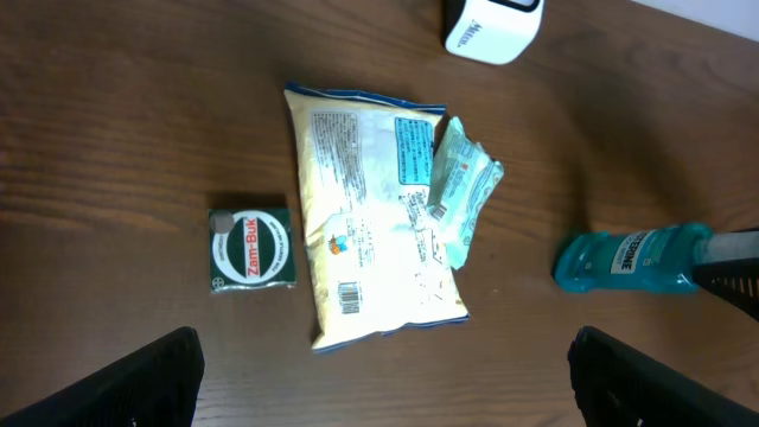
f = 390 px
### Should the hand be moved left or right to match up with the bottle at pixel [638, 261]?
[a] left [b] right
[b] right

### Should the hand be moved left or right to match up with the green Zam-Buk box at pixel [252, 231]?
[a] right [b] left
[b] left

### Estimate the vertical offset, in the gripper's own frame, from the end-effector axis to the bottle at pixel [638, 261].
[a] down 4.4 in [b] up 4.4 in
[a] down 4.4 in

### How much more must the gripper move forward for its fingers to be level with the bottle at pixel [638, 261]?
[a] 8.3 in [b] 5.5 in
[a] 8.3 in

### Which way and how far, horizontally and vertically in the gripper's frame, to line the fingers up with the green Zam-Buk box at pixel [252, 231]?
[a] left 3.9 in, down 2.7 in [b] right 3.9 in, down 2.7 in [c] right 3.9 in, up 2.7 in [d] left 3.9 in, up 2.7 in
[a] left 3.9 in, down 2.7 in

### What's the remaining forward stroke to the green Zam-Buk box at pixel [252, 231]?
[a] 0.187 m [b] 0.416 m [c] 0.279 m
[a] 0.187 m

